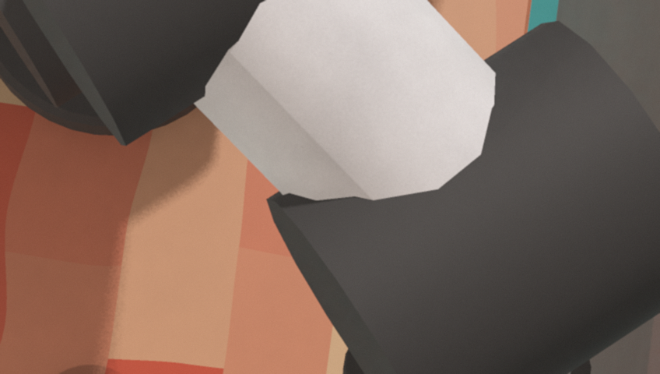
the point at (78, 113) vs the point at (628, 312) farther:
The point at (78, 113)
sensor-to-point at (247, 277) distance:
1.22 metres
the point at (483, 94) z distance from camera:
0.80 metres
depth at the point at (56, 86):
1.09 metres
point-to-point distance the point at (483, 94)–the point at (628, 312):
0.09 metres
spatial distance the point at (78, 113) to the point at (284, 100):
0.43 metres
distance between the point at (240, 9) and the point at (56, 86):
0.34 metres
